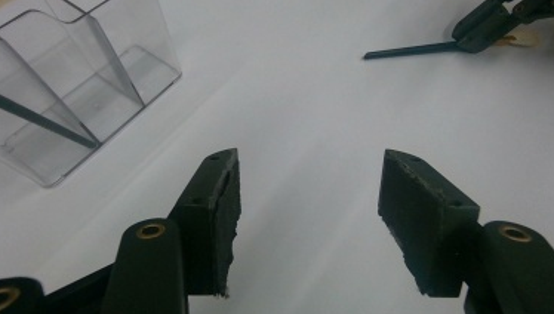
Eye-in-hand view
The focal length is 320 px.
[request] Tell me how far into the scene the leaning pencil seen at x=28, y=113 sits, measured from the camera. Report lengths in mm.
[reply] Approx. 170 mm
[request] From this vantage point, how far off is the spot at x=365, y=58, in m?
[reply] Approx. 0.27 m
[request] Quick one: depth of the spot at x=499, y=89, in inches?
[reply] Approx. 10 in
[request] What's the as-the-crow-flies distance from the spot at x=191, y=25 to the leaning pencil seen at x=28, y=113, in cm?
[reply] Approx. 16 cm
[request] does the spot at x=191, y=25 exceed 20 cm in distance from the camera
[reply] Yes
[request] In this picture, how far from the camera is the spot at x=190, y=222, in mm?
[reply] Approx. 73 mm
